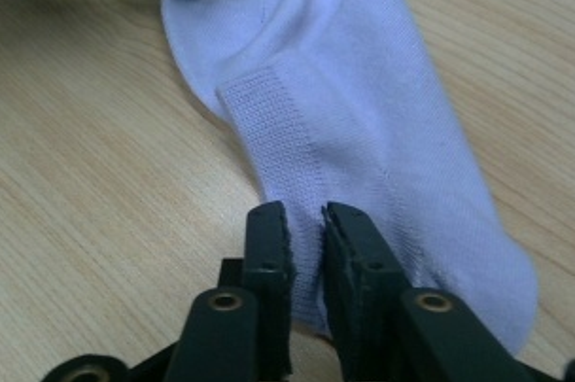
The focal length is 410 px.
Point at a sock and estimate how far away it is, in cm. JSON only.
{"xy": [303, 61], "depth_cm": 10.3}
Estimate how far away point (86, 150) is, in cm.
12.6
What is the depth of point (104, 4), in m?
0.149
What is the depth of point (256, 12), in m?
0.140
